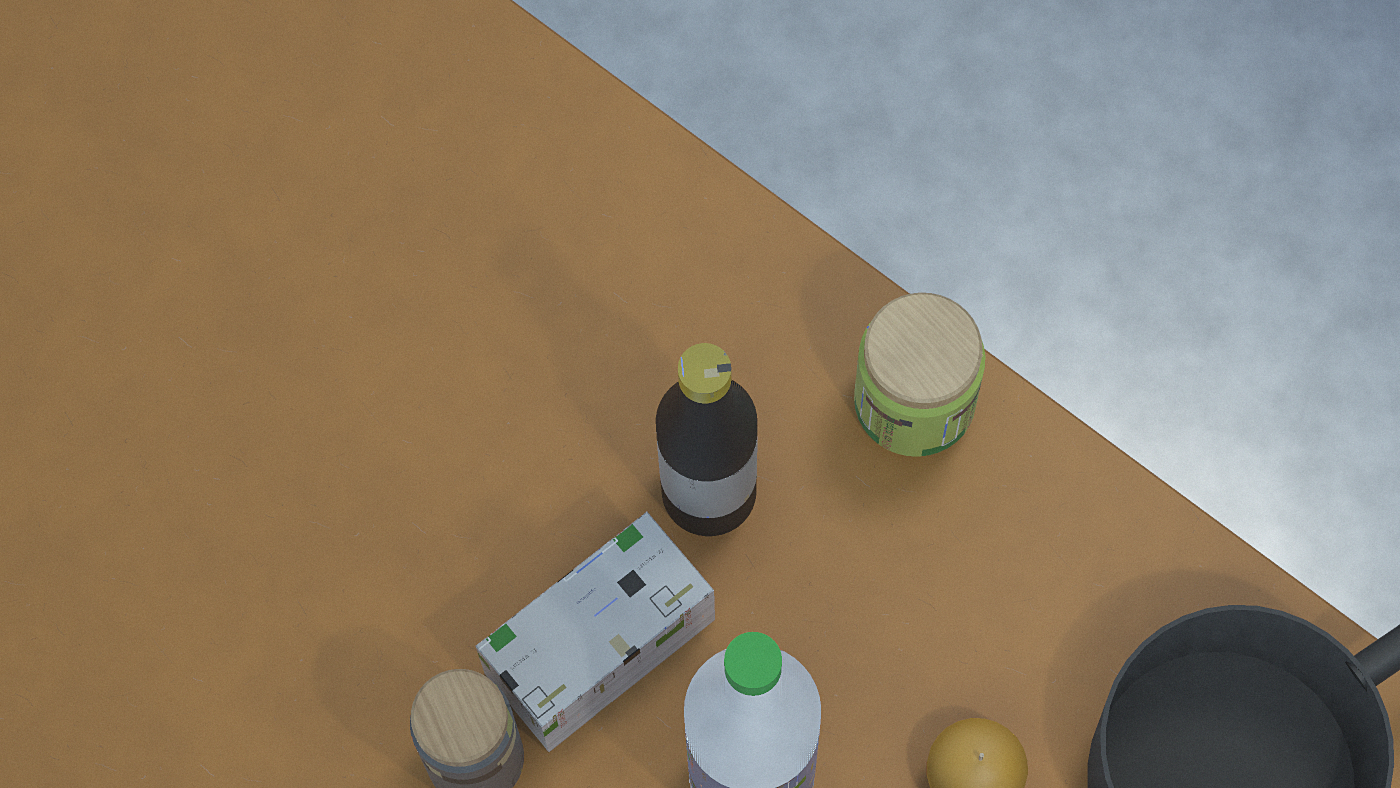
Say the depth of point (x=914, y=330).
It's about 1.83 m away.

What's the depth of the bottle at (x=707, y=445) in this frame?
Maybe 1.75 m.

From the viewpoint of this shot, is point (x=514, y=689) under 3 m away?
Yep

distance the bottle at (x=707, y=445) and the jar at (x=919, y=374)
Estimated: 0.15 m.

